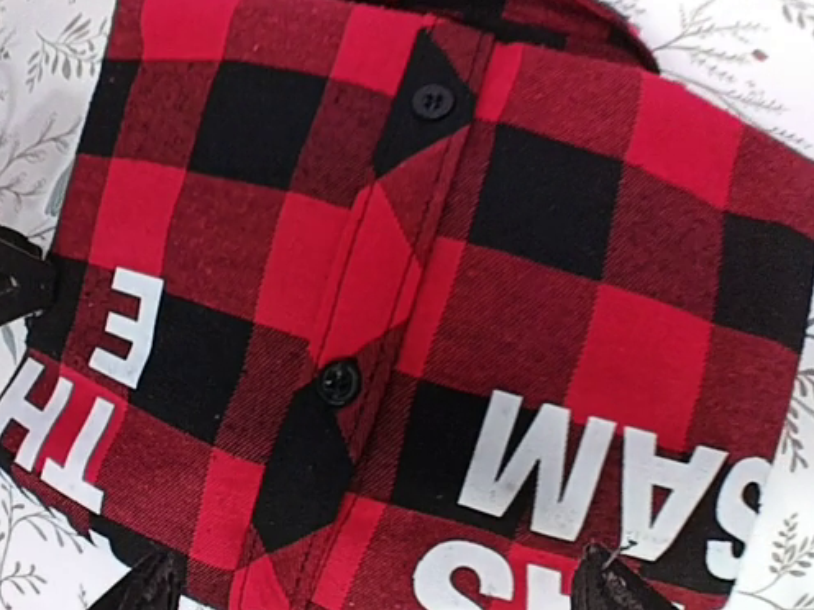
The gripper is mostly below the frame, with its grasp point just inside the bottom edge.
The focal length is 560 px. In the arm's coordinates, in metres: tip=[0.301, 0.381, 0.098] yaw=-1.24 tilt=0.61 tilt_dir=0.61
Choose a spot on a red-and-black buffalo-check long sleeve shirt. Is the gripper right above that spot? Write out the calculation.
Red-and-black buffalo-check long sleeve shirt: pixel (432, 307)
Where the gripper would land: (409, 516)
Gap right in the picture: about 0.008 m
Gap up in the picture: about 0.057 m
Picture right, in the arm's axes = (cos(yaw), sin(yaw)) = (cos(-1.24), sin(-1.24)) = (0.325, -0.946)
Picture up, in the arm's axes = (-sin(yaw), cos(yaw)) = (0.946, 0.325)
Move = gap right * picture right + gap up * picture up = 0.008 * (0.325, -0.946) + 0.057 * (0.946, 0.325) = (0.057, 0.011) m
New position = tip + move = (0.301, 0.381) + (0.057, 0.011) = (0.358, 0.392) m
Distance to move = sqrt(0.057^2 + 0.011^2) = 0.058 m
Lined up (within 0.02 m)? 0.058 >= 0.02, so no
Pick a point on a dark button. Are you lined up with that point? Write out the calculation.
Dark button: pixel (432, 102)
Where the gripper would land: (409, 516)
Gap right in the picture: about 0.010 m
Gap up in the picture: about 0.116 m
Picture right, in the arm's axes = (cos(yaw), sin(yaw)) = (cos(-1.24), sin(-1.24)) = (0.325, -0.946)
Picture up, in the arm's axes = (-sin(yaw), cos(yaw)) = (0.946, 0.325)
Move = gap right * picture right + gap up * picture up = 0.010 * (0.325, -0.946) + 0.116 * (0.946, 0.325) = (0.113, 0.028) m
New position = tip + move = (0.301, 0.381) + (0.113, 0.028) = (0.414, 0.409) m
Distance to move = sqrt(0.113^2 + 0.028^2) = 0.116 m
Lined up (within 0.02 m)? 0.116 >= 0.02, so no
